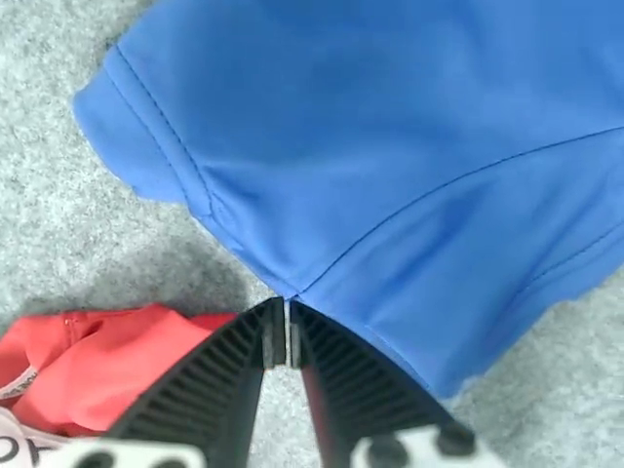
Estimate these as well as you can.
What is the true 3D distance from the short sleeve at <147, 128> to the spot at pixel <601, 57>?
~17.6 centimeters

How far into the scene is the red garment at <108, 362>, counting from the camera?
~17.0 centimeters

Can you tell if the short sleeve at <147, 128> is more than 30 centimeters away from the camera?
No

Distance of the spot at pixel <305, 422> from the lens?
~23.0 centimeters

the depth at the spot at pixel <601, 57>?
~16.7 centimeters

